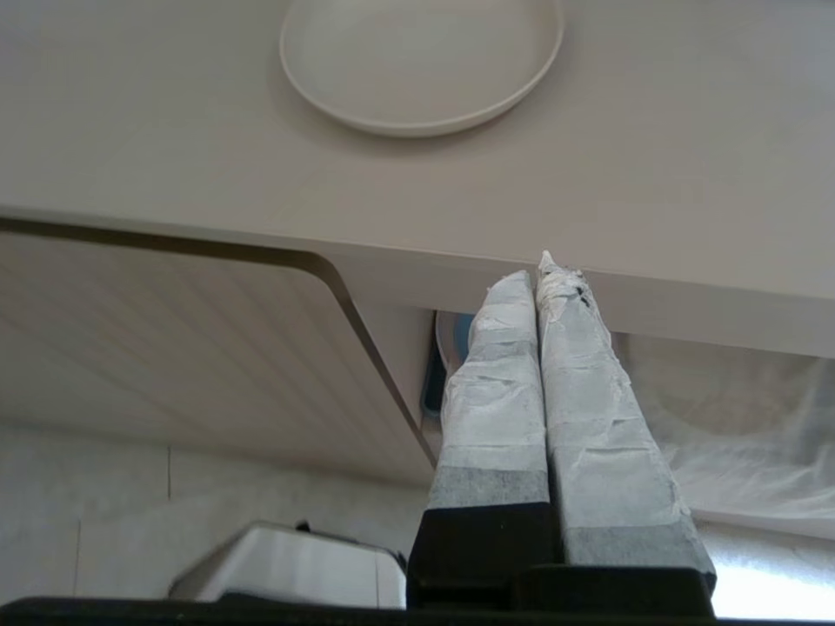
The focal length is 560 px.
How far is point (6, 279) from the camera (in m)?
0.466
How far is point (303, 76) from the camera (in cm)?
40.7
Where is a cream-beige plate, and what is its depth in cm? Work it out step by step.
Position in the image: (414, 68)
Opposite edges: (284, 68), (548, 68)
Apparent span = 548 - 284 = 264 px
True span ≈ 19.1 cm
Depth = focal length * true span / apparent span = 560 * 19.1 / 264 = 40.5 cm
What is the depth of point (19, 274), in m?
0.450
